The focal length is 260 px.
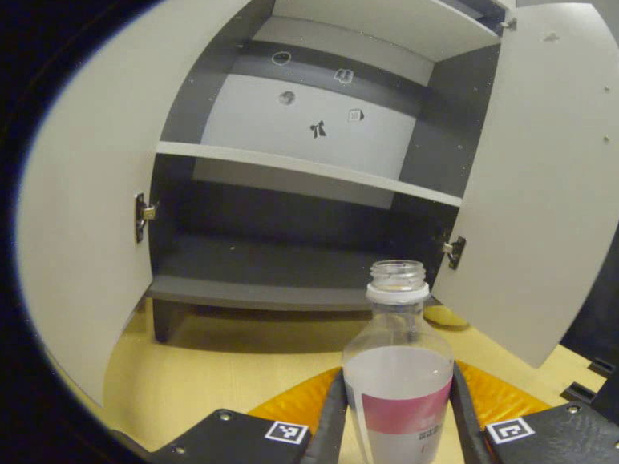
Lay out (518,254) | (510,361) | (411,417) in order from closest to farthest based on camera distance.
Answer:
(411,417) < (518,254) < (510,361)

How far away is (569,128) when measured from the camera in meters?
0.176

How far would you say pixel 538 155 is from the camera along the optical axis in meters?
0.232

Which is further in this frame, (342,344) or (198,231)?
(198,231)

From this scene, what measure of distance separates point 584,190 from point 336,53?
0.628m

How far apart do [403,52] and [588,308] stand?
48.13 inches

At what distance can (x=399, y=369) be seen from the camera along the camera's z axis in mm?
97

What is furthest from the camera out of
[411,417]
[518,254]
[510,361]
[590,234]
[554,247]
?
[510,361]

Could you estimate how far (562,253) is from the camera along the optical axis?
0.601ft

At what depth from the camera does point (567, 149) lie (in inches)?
7.21

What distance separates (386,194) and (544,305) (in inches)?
18.88

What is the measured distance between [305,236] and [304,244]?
39 millimetres

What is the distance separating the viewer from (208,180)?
553 mm

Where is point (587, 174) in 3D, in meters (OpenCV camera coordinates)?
(0.306, -0.085, 0.154)

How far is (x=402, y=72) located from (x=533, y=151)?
472mm

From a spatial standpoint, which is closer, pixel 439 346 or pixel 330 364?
pixel 439 346

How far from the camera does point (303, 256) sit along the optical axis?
0.518 metres

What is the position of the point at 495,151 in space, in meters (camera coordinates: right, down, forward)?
(0.291, -0.158, 0.319)

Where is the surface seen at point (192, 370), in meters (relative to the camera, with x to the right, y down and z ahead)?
(-0.180, 0.204, 0.280)

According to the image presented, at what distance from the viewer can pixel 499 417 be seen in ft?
0.181

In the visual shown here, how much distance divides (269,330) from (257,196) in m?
0.329

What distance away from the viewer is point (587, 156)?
0.153 m

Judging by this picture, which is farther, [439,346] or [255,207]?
[255,207]
